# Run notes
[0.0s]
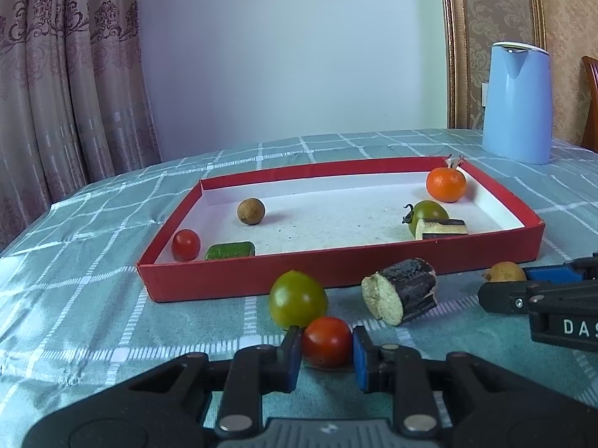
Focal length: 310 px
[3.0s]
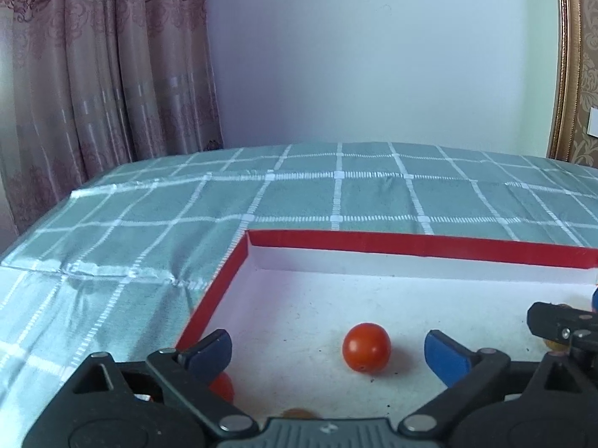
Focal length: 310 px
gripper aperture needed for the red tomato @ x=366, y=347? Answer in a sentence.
Side to side, the width of the red tomato @ x=366, y=347 is about 2.6 centimeters.
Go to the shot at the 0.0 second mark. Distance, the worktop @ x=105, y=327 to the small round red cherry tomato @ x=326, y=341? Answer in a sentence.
In the real scene, the worktop @ x=105, y=327 and the small round red cherry tomato @ x=326, y=341 are separated by 17.2 centimeters, point to point.
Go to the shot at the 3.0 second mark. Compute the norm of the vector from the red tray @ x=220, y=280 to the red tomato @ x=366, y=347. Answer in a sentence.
A string stretched from the red tray @ x=220, y=280 to the red tomato @ x=366, y=347 would measure 10.0 centimeters.
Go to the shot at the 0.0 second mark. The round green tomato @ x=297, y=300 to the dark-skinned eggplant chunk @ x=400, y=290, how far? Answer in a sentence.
Measured point to point, the round green tomato @ x=297, y=300 and the dark-skinned eggplant chunk @ x=400, y=290 are 5.7 centimeters apart.
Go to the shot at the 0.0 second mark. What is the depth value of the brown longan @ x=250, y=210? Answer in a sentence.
The distance between the camera and the brown longan @ x=250, y=210 comes out to 29.4 centimeters.
